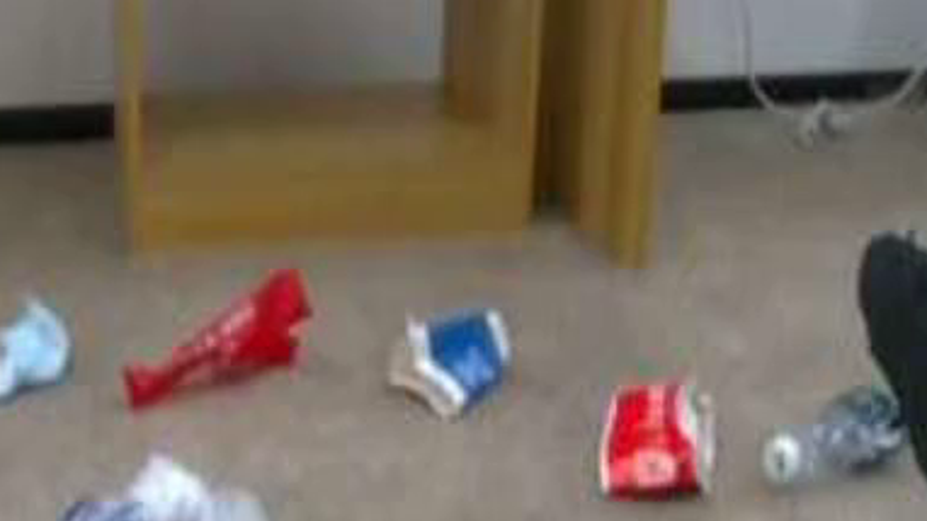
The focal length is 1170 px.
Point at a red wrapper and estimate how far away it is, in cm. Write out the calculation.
Location: (253, 340)
Edge pixels: (141, 408), (309, 301)
Size in the image = sqrt((309 - 141)^2 + (408 - 301)^2) = 199 px
Physical size: about 20.7 cm
Depth = focal length * physical size / size in the image = 1170 * 20.7 / 199 = 121.7 cm
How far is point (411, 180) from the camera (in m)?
1.65
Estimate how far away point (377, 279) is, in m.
1.52
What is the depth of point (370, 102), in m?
1.91
